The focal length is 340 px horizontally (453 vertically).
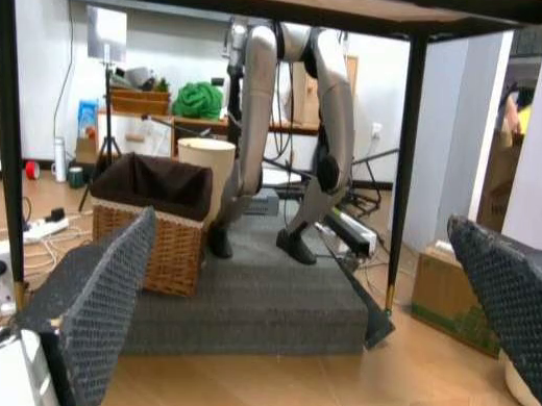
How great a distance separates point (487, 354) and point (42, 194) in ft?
7.579

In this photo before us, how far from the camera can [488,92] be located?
4.101 ft

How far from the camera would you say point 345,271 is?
1315mm

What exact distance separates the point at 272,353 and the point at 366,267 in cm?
73.7

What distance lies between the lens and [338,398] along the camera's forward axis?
893 mm

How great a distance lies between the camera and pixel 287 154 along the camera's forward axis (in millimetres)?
2697

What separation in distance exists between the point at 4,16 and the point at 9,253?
52.6 cm

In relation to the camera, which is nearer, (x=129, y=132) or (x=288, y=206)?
(x=288, y=206)

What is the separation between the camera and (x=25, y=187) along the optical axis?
205.6 cm

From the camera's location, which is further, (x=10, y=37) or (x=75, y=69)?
(x=75, y=69)

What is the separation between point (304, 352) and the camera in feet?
3.362

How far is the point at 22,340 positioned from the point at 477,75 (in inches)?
63.42

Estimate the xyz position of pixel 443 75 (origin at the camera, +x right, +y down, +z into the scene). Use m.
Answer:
(0.833, -0.461, 1.649)

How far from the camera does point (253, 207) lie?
168.7cm

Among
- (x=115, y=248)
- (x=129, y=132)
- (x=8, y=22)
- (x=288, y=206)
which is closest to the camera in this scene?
(x=115, y=248)

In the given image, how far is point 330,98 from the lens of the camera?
1.109 metres

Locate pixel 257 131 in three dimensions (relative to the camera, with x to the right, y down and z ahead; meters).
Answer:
(-0.039, -0.162, 1.037)

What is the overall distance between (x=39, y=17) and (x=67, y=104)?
0.450 metres

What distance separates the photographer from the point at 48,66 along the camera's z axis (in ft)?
7.628

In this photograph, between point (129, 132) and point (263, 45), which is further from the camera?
point (129, 132)

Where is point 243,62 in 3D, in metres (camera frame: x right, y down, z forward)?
(-0.093, -0.356, 1.155)

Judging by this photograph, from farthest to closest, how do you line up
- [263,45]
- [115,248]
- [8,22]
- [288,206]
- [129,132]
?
[129,132]
[288,206]
[263,45]
[8,22]
[115,248]

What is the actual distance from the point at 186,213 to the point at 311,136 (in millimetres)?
1676
